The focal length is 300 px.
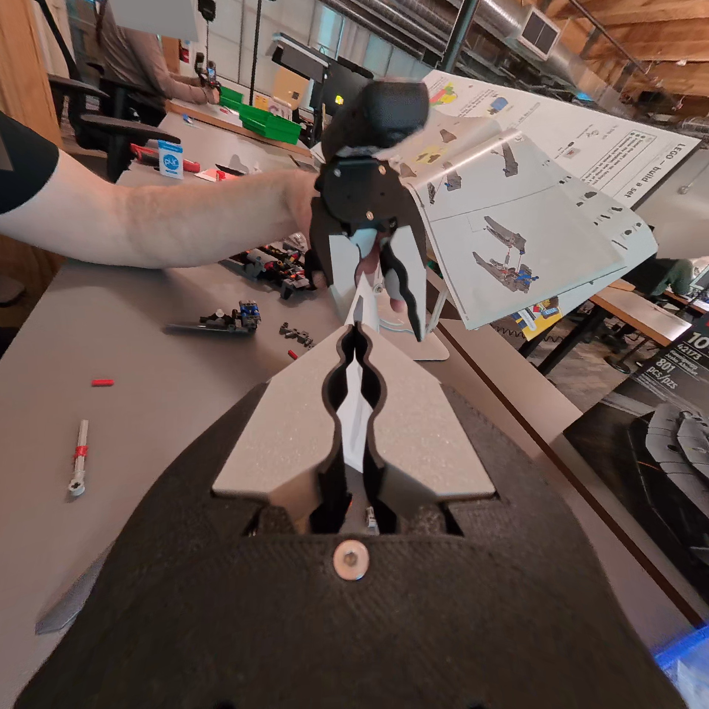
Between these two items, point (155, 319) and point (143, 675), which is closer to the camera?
point (143, 675)

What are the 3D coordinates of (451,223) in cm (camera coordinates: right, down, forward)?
(11.9, -16.1, 36.4)

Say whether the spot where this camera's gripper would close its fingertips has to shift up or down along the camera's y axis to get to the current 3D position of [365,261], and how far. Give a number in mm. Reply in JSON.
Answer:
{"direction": "up", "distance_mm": 74}

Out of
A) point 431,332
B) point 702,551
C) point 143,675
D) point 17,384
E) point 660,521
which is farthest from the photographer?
point 431,332

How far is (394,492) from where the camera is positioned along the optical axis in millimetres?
71

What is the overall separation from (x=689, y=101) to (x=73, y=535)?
8.617 metres

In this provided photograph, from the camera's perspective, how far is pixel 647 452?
1.186 ft

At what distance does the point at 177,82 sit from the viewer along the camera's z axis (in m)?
1.637

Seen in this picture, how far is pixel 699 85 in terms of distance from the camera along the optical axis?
14.912 feet

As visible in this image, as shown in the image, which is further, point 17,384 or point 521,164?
point 521,164

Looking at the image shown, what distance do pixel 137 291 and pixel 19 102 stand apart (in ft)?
1.644

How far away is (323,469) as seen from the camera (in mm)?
69

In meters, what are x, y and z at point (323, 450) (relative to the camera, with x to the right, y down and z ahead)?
(-0.008, 0.024, 0.073)

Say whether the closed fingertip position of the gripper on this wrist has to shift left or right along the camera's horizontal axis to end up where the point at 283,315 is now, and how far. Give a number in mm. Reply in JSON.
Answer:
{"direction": "left", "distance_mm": 110}

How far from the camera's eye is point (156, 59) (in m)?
1.506

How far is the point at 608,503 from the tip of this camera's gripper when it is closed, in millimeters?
439

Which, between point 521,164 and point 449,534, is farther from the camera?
point 521,164

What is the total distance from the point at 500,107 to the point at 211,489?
2.088ft

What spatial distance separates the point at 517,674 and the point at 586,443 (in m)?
0.501

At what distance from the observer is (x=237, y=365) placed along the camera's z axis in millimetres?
351

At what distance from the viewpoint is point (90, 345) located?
0.306 metres

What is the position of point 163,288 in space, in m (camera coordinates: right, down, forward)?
(-0.266, -0.092, 0.414)

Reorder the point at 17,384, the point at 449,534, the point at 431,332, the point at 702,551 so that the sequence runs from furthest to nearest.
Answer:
the point at 431,332, the point at 702,551, the point at 17,384, the point at 449,534

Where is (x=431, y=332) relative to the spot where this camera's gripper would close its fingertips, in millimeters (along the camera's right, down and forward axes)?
(143, -26, 404)

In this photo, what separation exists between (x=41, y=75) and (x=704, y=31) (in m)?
7.046

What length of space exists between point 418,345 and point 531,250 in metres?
0.215

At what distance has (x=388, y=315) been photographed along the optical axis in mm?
545
